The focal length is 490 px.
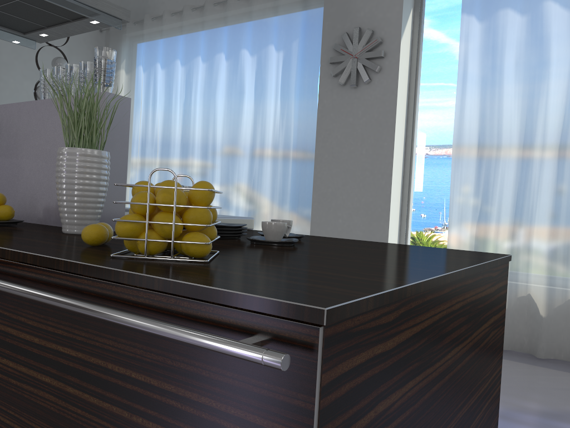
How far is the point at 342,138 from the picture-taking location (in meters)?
4.31

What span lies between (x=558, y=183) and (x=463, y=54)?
123 centimetres

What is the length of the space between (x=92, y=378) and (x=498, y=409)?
1363mm

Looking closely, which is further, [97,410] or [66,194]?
[66,194]

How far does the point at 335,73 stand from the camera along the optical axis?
14.1 ft

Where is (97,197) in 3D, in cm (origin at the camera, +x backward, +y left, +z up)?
(-143, 54, 5)

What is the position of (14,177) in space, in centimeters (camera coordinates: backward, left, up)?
(-187, 102, 14)

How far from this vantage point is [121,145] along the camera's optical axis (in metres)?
1.63

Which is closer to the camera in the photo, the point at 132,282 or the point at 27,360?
the point at 132,282

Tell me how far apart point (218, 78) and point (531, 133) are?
124 inches

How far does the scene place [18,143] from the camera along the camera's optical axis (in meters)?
1.86

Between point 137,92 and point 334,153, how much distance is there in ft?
9.55

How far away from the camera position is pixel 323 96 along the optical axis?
4.42m

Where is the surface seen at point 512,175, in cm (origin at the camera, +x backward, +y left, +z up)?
(-359, -166, 28)

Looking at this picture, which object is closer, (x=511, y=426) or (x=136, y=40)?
(x=511, y=426)

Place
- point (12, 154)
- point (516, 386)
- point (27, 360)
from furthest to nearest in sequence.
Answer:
point (516, 386)
point (12, 154)
point (27, 360)

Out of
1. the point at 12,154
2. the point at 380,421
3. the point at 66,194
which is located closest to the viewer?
the point at 380,421

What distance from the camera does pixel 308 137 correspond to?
457 cm

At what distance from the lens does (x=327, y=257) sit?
3.87 feet

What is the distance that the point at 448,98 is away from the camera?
4.09 m

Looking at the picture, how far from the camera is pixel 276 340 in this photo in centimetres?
62

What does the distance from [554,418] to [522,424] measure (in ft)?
0.76

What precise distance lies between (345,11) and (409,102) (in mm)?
985
